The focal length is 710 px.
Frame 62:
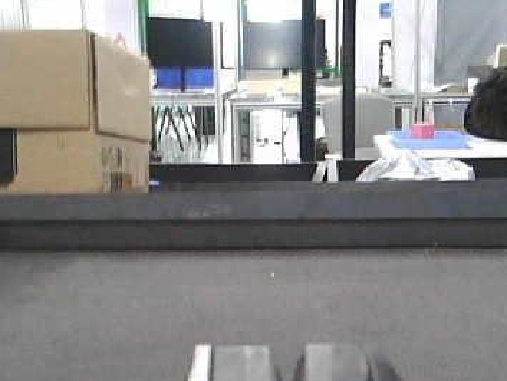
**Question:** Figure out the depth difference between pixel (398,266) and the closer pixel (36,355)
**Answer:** 19.6 centimeters.

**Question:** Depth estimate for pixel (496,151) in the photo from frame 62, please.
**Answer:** 189.7 centimeters.

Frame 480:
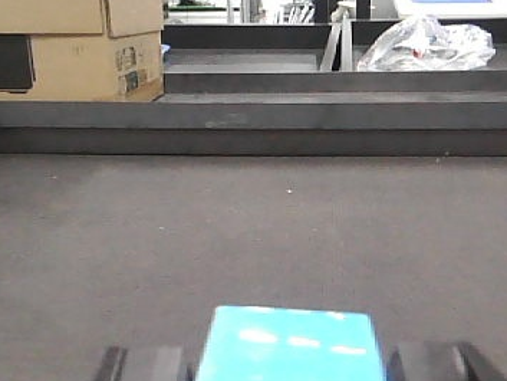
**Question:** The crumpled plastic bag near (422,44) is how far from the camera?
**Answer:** 153.7 centimeters.

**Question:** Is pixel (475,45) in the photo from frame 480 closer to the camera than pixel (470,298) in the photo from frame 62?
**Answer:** Nope.

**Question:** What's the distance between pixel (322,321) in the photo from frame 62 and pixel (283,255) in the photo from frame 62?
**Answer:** 22.2 centimeters.

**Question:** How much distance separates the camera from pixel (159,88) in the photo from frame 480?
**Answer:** 117.2 centimeters.

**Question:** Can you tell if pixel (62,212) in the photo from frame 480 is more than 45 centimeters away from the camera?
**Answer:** Yep.

